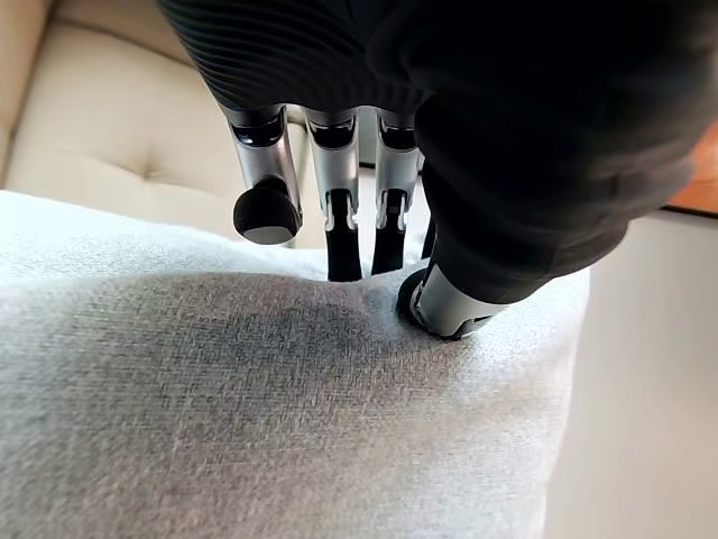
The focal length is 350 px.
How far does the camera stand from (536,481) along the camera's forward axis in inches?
4.50

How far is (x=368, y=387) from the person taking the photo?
9.3 centimetres

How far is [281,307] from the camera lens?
9.0cm

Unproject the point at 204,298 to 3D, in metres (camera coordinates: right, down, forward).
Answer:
(-0.043, 0.002, 0.094)

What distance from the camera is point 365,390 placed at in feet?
0.304

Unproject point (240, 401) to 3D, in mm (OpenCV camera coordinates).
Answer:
(-33, 29, 91)

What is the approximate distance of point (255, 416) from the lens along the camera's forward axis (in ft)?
0.299

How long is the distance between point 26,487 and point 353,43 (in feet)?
0.399

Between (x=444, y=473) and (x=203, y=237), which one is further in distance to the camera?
(x=203, y=237)

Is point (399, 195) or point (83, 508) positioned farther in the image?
point (399, 195)

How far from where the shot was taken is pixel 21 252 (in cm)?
8.3

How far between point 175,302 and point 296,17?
73mm

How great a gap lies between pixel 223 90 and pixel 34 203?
60mm

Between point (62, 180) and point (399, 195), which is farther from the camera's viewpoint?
point (62, 180)

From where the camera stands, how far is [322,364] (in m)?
0.090

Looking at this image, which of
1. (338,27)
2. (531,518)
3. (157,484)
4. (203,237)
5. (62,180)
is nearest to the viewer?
(338,27)

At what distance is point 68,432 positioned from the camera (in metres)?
0.086

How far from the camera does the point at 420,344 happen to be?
97 mm

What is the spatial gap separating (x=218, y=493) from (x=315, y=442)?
0.089 feet

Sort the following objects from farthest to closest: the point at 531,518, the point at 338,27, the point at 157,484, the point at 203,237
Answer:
the point at 203,237 → the point at 531,518 → the point at 157,484 → the point at 338,27

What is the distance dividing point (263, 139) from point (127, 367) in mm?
85

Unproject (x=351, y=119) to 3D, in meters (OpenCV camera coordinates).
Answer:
(-0.006, -0.063, 0.129)
